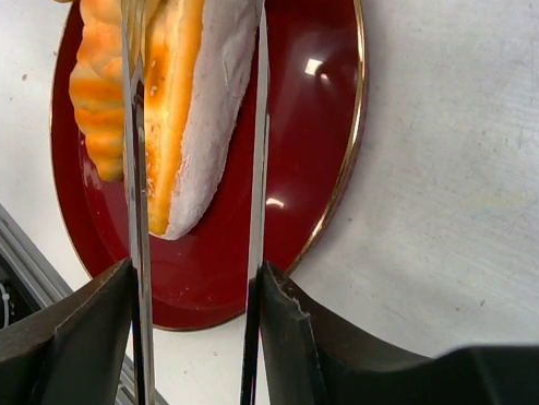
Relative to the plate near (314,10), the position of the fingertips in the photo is lower.
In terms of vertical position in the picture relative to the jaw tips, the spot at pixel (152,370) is further down.
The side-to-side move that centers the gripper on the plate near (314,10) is 2.3 in right.
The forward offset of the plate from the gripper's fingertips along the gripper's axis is 5.8 in.
